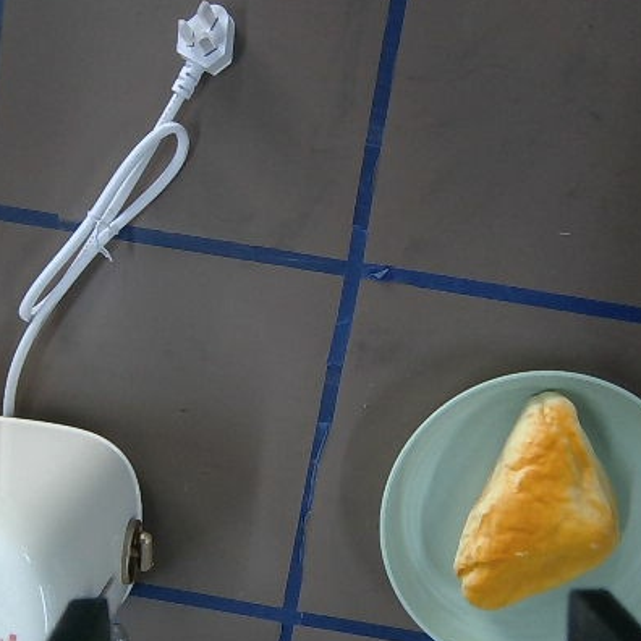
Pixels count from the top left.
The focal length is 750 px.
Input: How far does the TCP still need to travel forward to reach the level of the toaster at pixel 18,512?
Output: That'd be 202 millimetres.
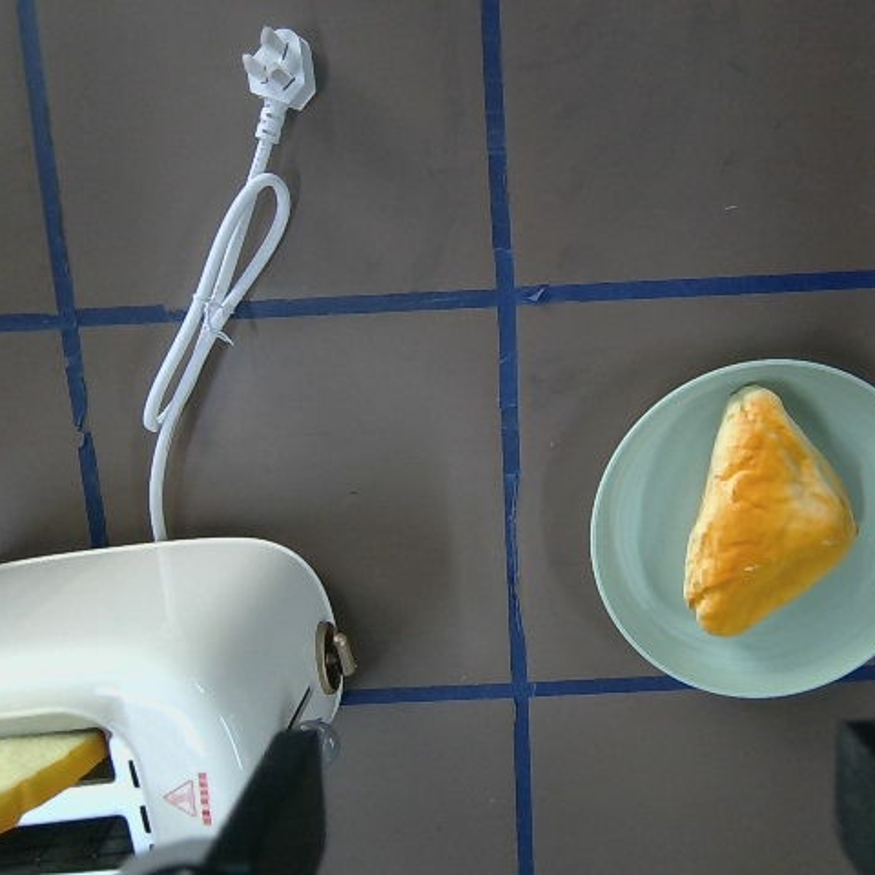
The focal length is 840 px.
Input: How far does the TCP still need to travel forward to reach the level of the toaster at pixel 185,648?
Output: That'd be 201 millimetres.
